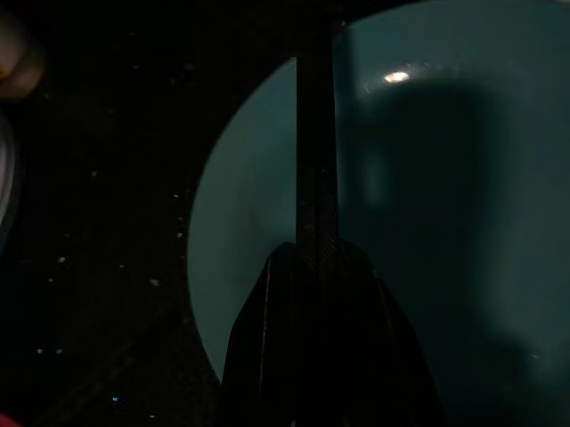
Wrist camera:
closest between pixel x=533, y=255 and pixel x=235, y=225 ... pixel x=533, y=255
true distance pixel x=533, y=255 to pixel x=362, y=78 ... 0.11 meters
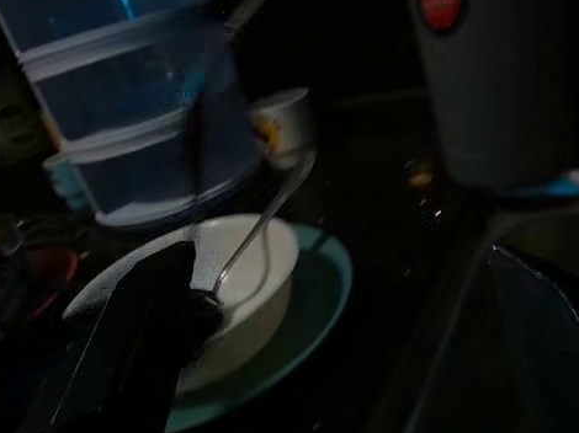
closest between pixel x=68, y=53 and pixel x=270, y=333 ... pixel x=270, y=333
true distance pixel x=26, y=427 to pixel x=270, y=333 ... 0.24 meters
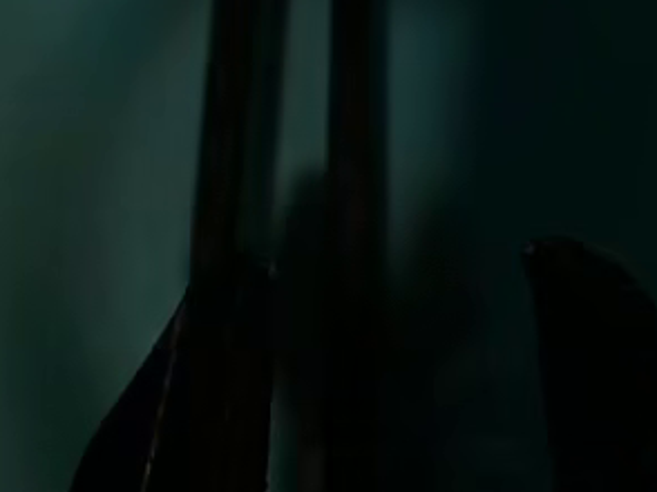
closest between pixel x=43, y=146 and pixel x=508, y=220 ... pixel x=508, y=220
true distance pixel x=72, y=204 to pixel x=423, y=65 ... 0.06 meters
